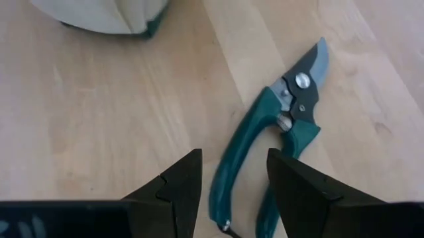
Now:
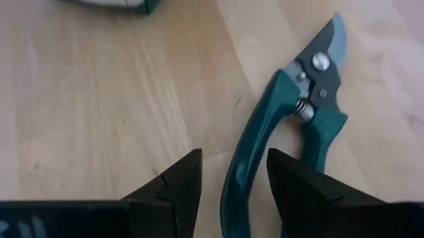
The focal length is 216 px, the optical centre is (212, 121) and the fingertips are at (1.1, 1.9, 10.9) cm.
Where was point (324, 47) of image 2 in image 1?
[306, 69]
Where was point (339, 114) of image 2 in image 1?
[313, 126]
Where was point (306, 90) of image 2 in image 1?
[288, 105]
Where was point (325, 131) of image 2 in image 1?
[300, 139]
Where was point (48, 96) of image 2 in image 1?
[73, 114]
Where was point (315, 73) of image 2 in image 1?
[297, 90]
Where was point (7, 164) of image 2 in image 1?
[45, 172]
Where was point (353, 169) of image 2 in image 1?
[328, 169]
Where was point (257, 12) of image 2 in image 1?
[248, 34]
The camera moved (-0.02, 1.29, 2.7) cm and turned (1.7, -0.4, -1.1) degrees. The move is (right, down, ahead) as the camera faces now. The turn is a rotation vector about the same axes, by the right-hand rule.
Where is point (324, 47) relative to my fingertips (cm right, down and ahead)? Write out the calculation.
Match in image 1: (306, 69)
Lens distortion: small
Without the rotation = (306, 69) rotated by (-1.7, 0.4, 1.1) degrees = (308, 77)
Disparity in y = 77 - 47 = 30 px
Pixels from centre = 77 - 121 = -44 px
Depth = (focal length × move down - pixels from centre × move ahead) / disparity = (216 × 1.29 - (-44) × 2.7) / 30 = (278.64 - (-118.8)) / 30 = 397.44 / 30 = 13.2 cm
Right of the camera = (x - centre x) × depth / focal length = (324 - 212) × 13.2 / 216 = 6.8 cm
Down from the camera = (y - centre y) × depth / focal length = (47 - 121) × 13.2 / 216 = -4.5 cm
From the fingertips = (right, down, depth) - fingertips = (6.8, -4.5, 13.2) - (1.1, 1.9, 10.9) = (5.7, -6.4, 2.3) cm
Is that point where the fingertips would close? no
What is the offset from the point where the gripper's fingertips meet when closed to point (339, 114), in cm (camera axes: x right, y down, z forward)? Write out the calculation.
Match in image 1: (313, 126)
Lens distortion: small
Without the rotation = (313, 126) rotated by (-1.7, 0.4, 1.1) degrees = (315, 134)
Disparity in x = 315 - 339 = -24 px
Pixels from centre = 315 - 212 = 103 px
Depth = (focal length × move right - pixels from centre × move ahead) / disparity = (216 × (-0.02) - 103 × 2.7) / (-24) = (-4.32 - 278.1) / (-24) = -282.42 / (-24) = 11.8 cm
Right of the camera = (x - centre x) × depth / focal length = (339 - 212) × 11.8 / 216 = 6.9 cm
Down from the camera = (y - centre y) × depth / focal length = (114 - 121) × 11.8 / 216 = -0.4 cm
From the fingertips = (right, down, depth) - fingertips = (6.9, -0.4, 11.8) - (1.1, 1.9, 10.9) = (5.8, -2.3, 0.9) cm
Is that point where the fingertips would close? no
